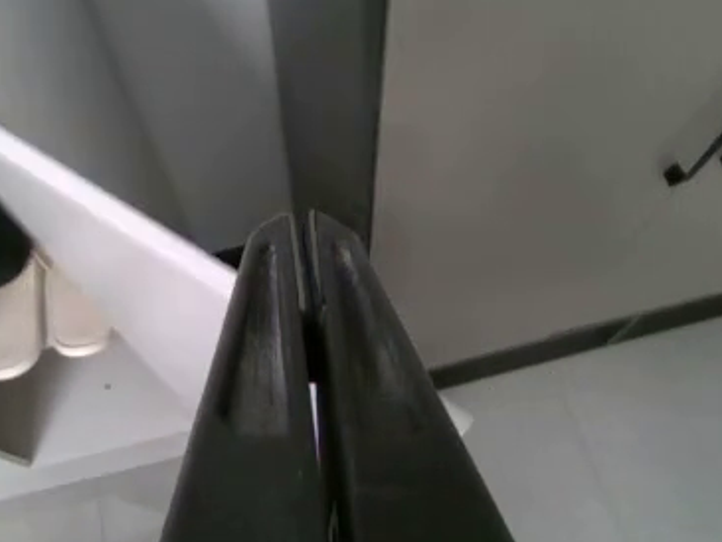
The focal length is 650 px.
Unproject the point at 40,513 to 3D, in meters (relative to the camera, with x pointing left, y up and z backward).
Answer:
(0.527, -0.402, -1.002)

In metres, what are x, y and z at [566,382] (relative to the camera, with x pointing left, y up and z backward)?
(-0.331, -0.185, -1.140)

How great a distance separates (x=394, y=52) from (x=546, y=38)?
95 mm

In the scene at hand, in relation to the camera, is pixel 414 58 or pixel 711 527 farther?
pixel 711 527

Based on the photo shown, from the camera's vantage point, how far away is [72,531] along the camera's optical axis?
99.9 centimetres

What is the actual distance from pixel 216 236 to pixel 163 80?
0.394 m

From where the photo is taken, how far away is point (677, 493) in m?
1.102

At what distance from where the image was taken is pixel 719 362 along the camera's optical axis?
1169 millimetres

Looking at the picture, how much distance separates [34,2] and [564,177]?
424 mm

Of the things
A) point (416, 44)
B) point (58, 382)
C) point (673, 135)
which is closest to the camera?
point (416, 44)

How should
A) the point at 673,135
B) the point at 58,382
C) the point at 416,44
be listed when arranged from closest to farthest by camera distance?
the point at 416,44 < the point at 673,135 < the point at 58,382

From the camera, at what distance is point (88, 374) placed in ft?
3.058

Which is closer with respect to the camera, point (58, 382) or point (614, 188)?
point (614, 188)

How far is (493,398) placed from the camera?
1.123 metres

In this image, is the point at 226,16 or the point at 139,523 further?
the point at 139,523

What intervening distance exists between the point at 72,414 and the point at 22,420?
0.245 ft

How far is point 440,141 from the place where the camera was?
446 millimetres

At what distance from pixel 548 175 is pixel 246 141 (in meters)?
0.477

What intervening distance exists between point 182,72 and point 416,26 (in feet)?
1.524

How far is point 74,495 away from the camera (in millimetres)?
1015

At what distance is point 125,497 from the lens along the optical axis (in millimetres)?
1024

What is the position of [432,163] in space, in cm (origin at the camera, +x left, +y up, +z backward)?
(-4.7, 7.5, -46.7)

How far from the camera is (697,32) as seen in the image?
43.9 centimetres
